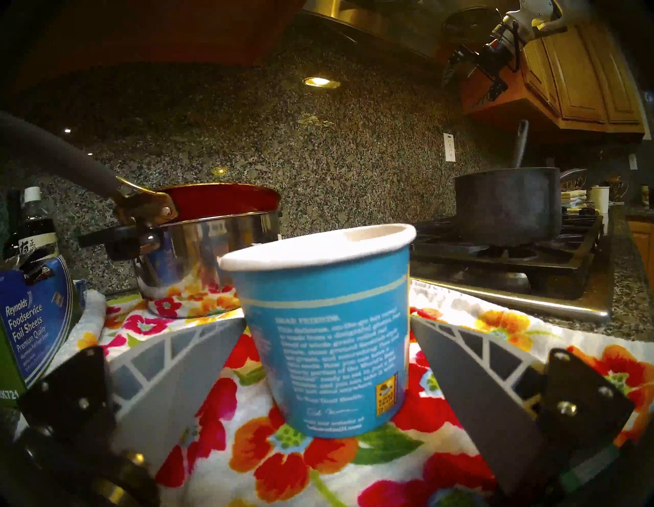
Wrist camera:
Q1. Distance of the cup at (329, 304) from camera < 5.4 centimetres? Answer yes or no.
A1. No

Q2. Q: distance between the surface at (380, 92) and the cup at (329, 304)? [cm]
A2. 85.0 centimetres

Q3. How far off is the surface at (270, 56) from whoever took this picture? [cm]
A3. 53.7 centimetres

Q4. dist the surface at (193, 246) to the surface at (193, 78)? [cm]
A4. 44.8 centimetres

Q5. What is the depth value of the surface at (118, 244)? [cm]
A5. 20.3 centimetres

Q6. Let me know the depth of the surface at (193, 78). [cm]
A6. 45.6 centimetres

